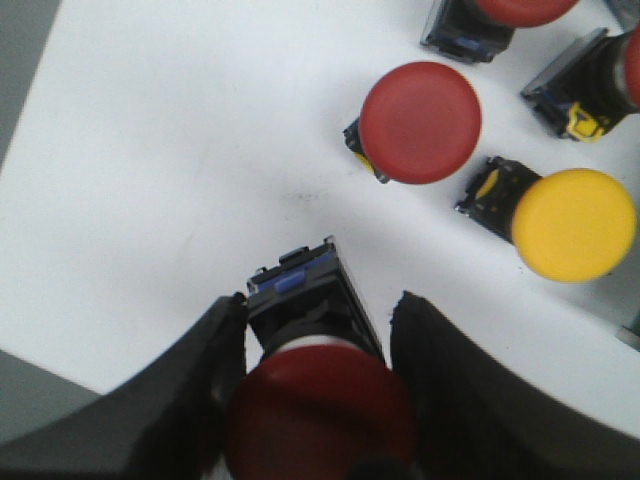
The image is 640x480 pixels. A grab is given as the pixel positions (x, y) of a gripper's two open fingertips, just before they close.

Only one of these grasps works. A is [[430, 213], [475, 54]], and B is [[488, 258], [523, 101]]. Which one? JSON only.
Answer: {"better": "A", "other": "misses"}

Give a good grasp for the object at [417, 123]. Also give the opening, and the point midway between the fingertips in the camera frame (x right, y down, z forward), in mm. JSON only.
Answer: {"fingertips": [[401, 39], [412, 205]], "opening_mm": 61, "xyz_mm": [32, -35, 185]}

